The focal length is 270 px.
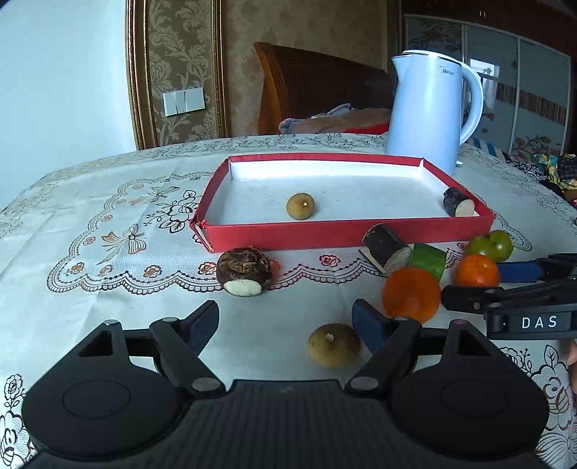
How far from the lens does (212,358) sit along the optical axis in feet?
0.505

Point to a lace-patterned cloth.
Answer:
[108, 233]

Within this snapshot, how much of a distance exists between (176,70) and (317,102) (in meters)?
0.832

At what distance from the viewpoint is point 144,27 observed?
1.961 feet

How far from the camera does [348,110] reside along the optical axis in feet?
4.986

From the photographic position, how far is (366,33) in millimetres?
1786

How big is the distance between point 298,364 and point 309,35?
5.733ft

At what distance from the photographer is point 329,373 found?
145 millimetres

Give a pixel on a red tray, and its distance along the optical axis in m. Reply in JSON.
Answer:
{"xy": [346, 231], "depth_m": 0.233}

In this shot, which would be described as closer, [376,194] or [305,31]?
[376,194]

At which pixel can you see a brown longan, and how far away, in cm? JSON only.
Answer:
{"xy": [300, 205], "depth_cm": 27.5}

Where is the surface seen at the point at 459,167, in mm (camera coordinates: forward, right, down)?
(488, 382, -158)

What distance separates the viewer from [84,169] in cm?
52.5

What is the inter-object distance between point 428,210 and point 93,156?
0.972 m

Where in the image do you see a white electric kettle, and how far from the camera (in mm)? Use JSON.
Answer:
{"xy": [429, 107], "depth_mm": 385}

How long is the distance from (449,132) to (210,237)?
448mm

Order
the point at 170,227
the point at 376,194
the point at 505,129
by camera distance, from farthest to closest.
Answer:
the point at 505,129
the point at 376,194
the point at 170,227

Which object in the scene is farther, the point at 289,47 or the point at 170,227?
the point at 289,47

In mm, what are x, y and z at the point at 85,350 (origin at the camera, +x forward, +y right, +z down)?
(66, -66, 37)

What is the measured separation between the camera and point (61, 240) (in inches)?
10.27

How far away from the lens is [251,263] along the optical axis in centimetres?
19.8
